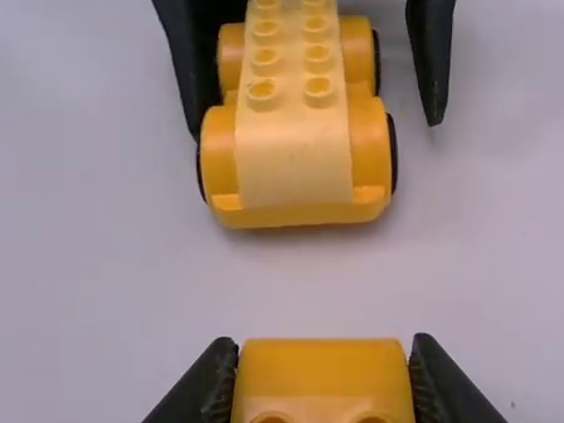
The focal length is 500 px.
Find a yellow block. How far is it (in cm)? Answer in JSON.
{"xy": [322, 411], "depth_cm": 8.3}
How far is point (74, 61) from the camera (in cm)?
23.1
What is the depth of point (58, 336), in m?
0.141
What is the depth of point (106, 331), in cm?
14.1
